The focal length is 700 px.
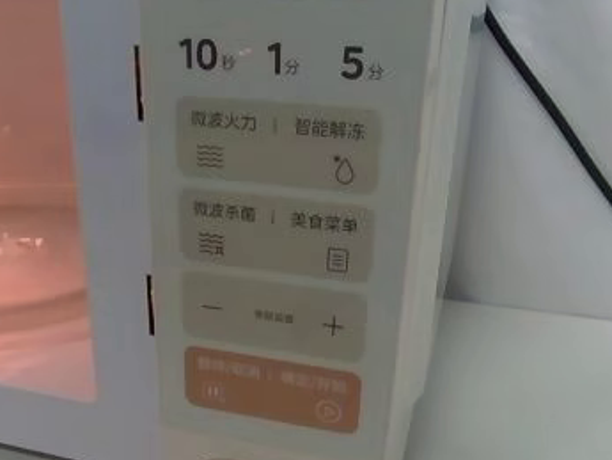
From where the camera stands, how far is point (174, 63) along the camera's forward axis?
7.72 inches

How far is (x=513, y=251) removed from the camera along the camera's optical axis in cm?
49.3

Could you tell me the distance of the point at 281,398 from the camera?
22.1 centimetres

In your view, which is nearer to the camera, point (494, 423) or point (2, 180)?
point (494, 423)

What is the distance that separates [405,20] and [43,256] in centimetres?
30.1

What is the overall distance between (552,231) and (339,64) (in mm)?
339

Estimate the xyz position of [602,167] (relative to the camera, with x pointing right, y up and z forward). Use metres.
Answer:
(0.189, 0.039, 0.458)

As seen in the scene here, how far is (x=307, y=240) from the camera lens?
202mm

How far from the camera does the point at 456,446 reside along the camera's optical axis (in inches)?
13.45

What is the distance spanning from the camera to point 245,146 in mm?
198

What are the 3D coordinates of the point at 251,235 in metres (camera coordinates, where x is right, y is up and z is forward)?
(-0.016, -0.002, 0.206)

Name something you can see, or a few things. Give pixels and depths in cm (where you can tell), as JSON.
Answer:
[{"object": "black cable", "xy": [588, 169]}, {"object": "orange key", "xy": [274, 388], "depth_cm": 22.1}]

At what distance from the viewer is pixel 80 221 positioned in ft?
0.724

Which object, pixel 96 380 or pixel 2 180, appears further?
pixel 2 180

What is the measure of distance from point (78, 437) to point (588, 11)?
368mm

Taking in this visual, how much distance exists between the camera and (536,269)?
1.614 ft

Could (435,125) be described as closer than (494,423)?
Yes

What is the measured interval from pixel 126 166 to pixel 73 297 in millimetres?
172
